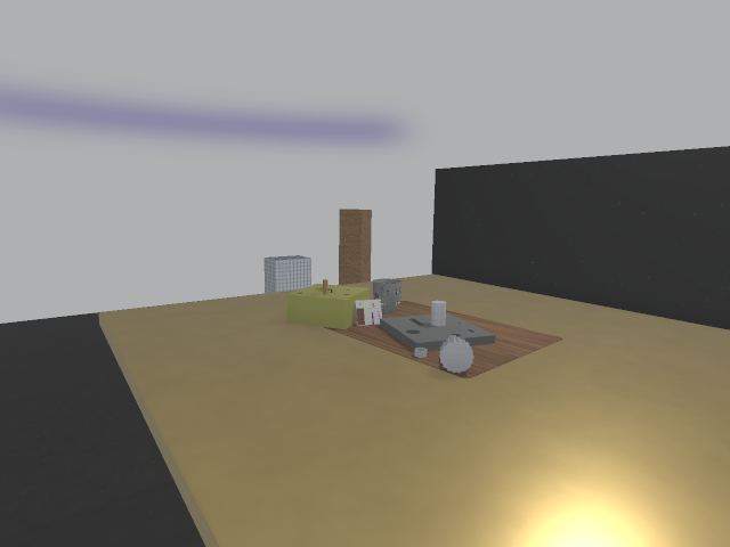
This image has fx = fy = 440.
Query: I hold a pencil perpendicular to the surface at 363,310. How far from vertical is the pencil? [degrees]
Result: about 73 deg
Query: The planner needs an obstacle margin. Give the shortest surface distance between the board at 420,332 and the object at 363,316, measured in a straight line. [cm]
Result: about 1.1 cm
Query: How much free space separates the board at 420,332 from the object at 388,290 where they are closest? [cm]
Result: about 8.2 cm
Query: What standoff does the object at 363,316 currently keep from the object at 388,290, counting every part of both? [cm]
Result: about 6.7 cm
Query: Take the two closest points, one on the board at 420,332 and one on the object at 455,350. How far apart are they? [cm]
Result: about 3.0 cm
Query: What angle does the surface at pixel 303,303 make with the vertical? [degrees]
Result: about 0 deg
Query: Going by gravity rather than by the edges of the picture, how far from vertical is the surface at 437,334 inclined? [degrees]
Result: about 89 deg
